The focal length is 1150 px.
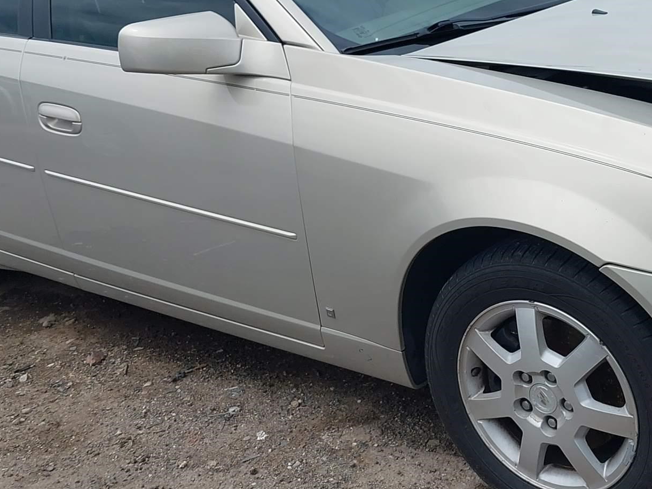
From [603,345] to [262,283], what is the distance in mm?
1130

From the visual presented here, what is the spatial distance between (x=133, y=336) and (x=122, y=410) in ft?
1.94

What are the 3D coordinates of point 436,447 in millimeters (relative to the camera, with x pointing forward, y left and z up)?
(3350, -324, -593)

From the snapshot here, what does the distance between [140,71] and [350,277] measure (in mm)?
774

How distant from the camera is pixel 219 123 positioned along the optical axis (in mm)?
3223

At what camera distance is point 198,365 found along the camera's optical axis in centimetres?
410

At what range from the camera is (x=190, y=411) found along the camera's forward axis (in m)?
3.80

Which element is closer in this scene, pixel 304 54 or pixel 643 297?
pixel 643 297

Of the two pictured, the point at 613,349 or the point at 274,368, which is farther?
the point at 274,368

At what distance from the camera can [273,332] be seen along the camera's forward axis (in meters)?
3.41

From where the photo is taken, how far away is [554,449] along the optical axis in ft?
9.38

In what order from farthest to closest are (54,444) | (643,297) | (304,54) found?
1. (54,444)
2. (304,54)
3. (643,297)

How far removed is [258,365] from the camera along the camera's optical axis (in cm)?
402

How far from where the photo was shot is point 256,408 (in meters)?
3.73

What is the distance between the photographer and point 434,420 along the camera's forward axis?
11.5 feet

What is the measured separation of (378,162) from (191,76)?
0.72 m

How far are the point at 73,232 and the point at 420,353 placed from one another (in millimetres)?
1381

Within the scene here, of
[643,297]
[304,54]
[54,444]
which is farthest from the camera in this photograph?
[54,444]

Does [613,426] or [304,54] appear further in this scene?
[304,54]

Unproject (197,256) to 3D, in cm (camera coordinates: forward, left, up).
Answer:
(347, 38, -4)

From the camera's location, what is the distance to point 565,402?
2683 mm

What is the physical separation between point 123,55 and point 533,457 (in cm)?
148

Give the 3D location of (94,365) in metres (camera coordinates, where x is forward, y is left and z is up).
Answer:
(4.26, 0.83, -0.43)
